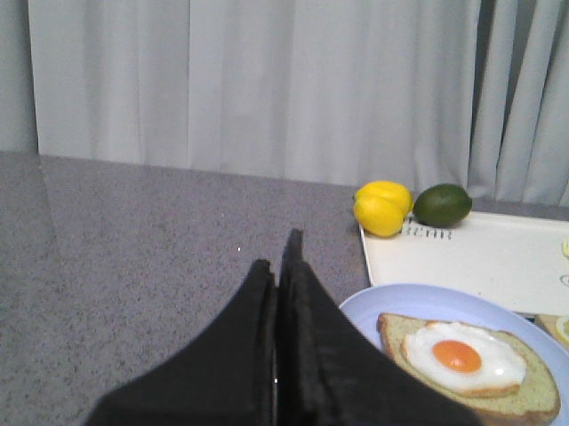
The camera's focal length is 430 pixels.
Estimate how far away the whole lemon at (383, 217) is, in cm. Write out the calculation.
Physical size ≈ 7.1 cm
Edges: (354, 208), (401, 223)
Apparent size = √((401 − 354)² + (223 − 208)²) = 49 px
Depth = focal length × physical size / apparent size = 430 × 7.1 / 49 = 62.3 cm
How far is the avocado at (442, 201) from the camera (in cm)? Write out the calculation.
Physical size ≈ 6.7 cm
Edges: (442, 184), (442, 227)
Apparent size = 227 − 184 = 43 px
Depth = focal length × physical size / apparent size = 430 × 6.7 / 43 = 67.0 cm
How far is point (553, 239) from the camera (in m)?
0.683
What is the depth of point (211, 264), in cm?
54.6
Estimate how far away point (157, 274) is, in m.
0.519
